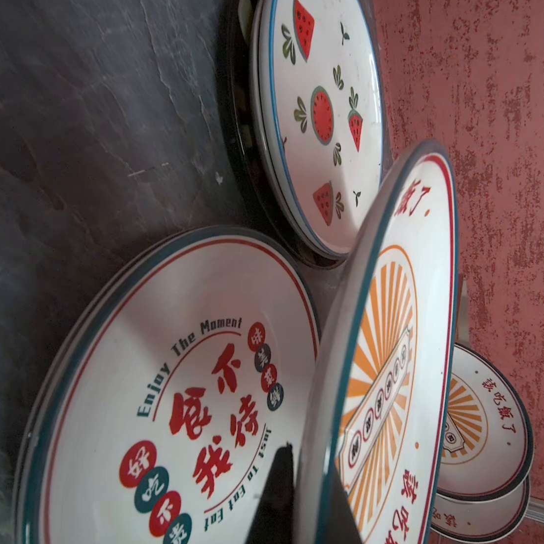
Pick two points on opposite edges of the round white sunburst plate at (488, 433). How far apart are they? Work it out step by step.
Actual size ≈ 14.6 cm
Edge pixels: (480, 500), (497, 370)
Size in the image = √((497 - 480)² + (500 - 370)²) = 131 px
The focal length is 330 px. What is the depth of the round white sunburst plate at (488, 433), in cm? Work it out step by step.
Distance from the camera = focal length × actual size / size in the image = 330 × 14.6 / 131 = 36.8 cm
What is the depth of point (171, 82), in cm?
18.0
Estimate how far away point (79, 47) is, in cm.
14.2
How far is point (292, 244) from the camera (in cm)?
23.9
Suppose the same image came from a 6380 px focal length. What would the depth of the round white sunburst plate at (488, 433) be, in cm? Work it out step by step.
Distance from the camera = focal length × actual size / size in the image = 6380 × 14.6 / 131 = 711.1 cm
